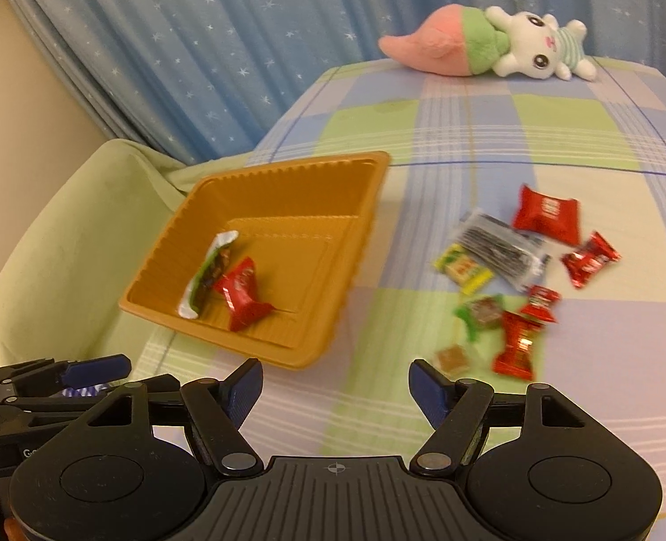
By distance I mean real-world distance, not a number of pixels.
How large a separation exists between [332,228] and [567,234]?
0.784 feet

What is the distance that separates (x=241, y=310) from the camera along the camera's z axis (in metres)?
0.301

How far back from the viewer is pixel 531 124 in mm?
348

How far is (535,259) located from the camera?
0.755 feet

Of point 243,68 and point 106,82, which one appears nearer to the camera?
point 243,68

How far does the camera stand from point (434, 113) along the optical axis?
43.0 cm

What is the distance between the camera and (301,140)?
0.512 metres

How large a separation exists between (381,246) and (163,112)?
115.5cm

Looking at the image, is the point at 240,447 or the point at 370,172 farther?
the point at 370,172

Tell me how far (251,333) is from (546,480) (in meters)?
0.296

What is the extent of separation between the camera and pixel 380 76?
1.898 feet

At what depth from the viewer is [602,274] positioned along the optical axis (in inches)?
8.41

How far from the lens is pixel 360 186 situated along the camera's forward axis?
0.327 metres

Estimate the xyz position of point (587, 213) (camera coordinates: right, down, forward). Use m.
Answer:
(0.246, -0.058, 0.251)

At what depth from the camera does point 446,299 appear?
0.263 metres

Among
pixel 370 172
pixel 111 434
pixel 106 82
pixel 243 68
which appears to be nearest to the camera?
pixel 111 434

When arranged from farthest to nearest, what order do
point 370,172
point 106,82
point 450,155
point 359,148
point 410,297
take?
point 106,82 > point 359,148 > point 450,155 > point 370,172 > point 410,297

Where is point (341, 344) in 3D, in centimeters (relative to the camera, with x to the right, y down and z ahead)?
(0.7, 6.2, 27.4)

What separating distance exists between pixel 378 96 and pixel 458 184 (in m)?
0.290

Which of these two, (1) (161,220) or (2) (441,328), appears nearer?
(2) (441,328)

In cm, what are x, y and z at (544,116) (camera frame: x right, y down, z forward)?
(28.5, -21.3, 34.9)

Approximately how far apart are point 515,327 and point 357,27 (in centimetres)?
76.4

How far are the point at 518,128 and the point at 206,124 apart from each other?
41.39 inches
